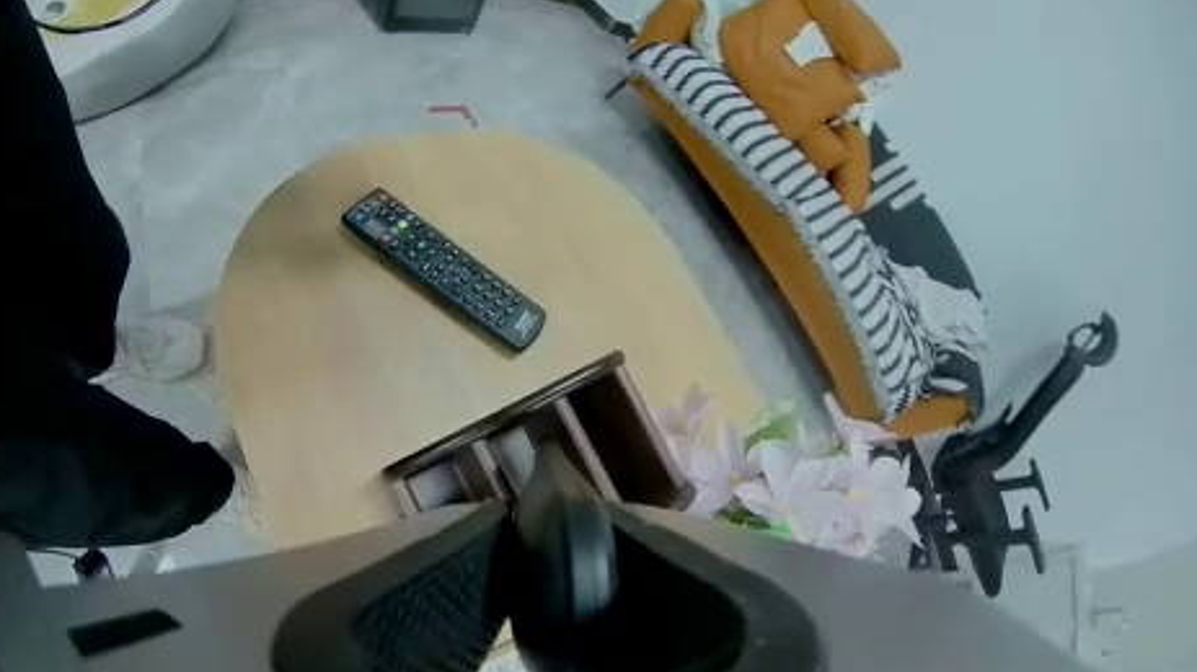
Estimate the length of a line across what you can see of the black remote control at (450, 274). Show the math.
True size ~ 18.9 cm
Opposite edges: (357, 204), (533, 336)
Size in the image = sqrt((533 - 357)**2 + (336 - 204)**2) = 220 px
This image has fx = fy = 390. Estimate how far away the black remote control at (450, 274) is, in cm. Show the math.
Depth = focal length * true size / size in the image = 390 * 18.9 / 220 = 33.5 cm
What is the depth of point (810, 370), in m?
1.342
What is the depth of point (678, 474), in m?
0.221
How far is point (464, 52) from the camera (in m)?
1.279
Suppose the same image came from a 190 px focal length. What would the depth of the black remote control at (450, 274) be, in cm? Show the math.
Depth = focal length * true size / size in the image = 190 * 18.9 / 220 = 16.3 cm
